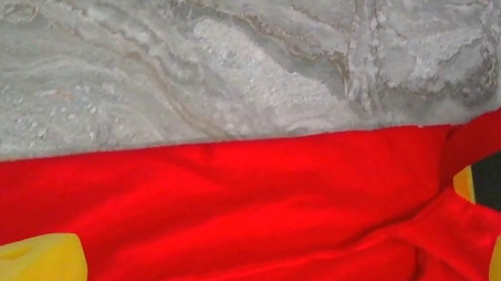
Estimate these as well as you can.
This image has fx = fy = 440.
Question: how far forward must the claw go to be level with the red cloth at 327,245
Answer: Something like 21.7 centimeters.

Question: Would you say the red cloth at 327,245 is left or right of the gripper?
Answer: The red cloth at 327,245? right.

